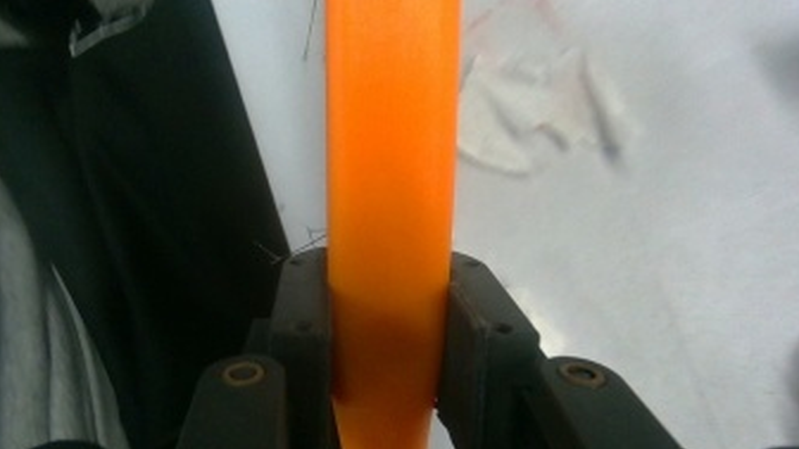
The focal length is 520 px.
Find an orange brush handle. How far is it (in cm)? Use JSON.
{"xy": [393, 15], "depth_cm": 7.8}
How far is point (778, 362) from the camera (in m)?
0.150
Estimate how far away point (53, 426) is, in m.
0.250
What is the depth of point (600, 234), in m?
0.162
